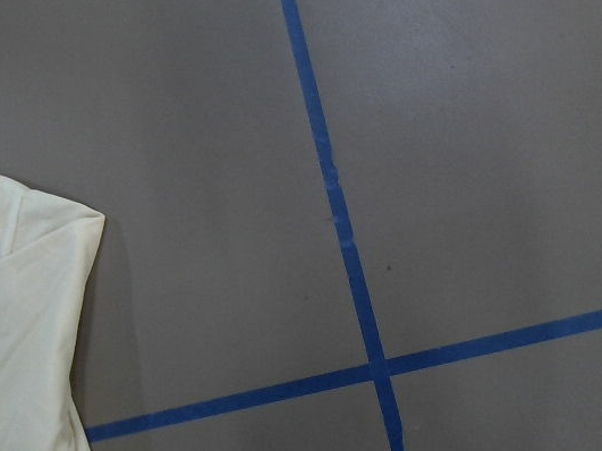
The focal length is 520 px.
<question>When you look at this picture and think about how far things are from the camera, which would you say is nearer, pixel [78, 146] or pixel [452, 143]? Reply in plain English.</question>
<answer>Pixel [452, 143], it seems.</answer>
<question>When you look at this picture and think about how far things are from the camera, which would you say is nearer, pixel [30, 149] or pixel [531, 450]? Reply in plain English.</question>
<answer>Pixel [531, 450], it seems.</answer>
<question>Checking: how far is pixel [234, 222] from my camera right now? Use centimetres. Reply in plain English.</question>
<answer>It's about 34.2 centimetres away.</answer>
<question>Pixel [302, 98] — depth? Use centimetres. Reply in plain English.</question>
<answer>I'd estimate 34.0 centimetres.</answer>
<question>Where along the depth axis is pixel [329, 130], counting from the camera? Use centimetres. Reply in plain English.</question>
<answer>It's about 33.4 centimetres away.</answer>
